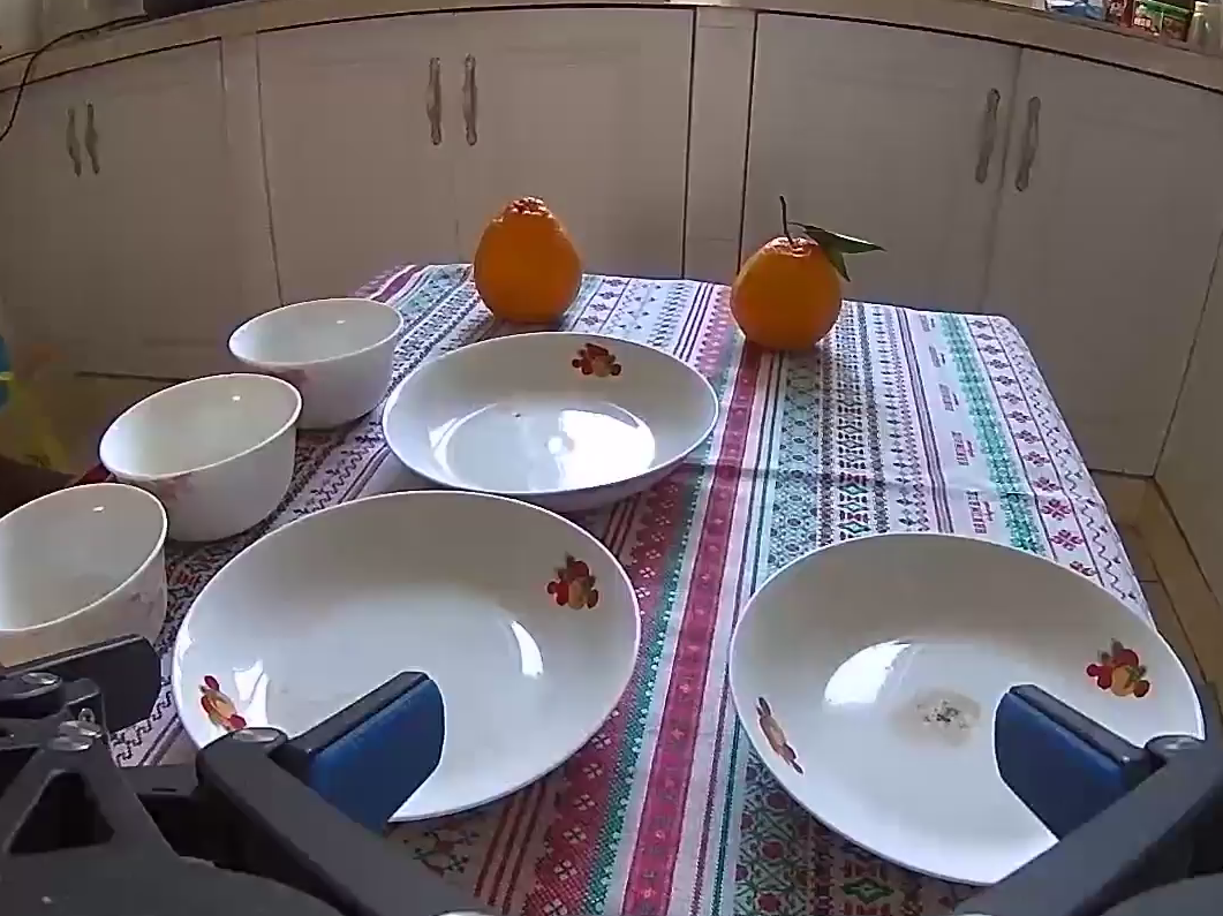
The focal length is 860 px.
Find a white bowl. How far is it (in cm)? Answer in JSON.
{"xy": [229, 418], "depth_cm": 39.8}
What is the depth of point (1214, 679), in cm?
104.7
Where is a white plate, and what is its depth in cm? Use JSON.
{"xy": [876, 657], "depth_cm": 33.5}
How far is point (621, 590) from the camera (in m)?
0.324
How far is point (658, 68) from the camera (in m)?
1.109
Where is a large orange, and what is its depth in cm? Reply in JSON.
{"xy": [530, 272], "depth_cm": 57.8}
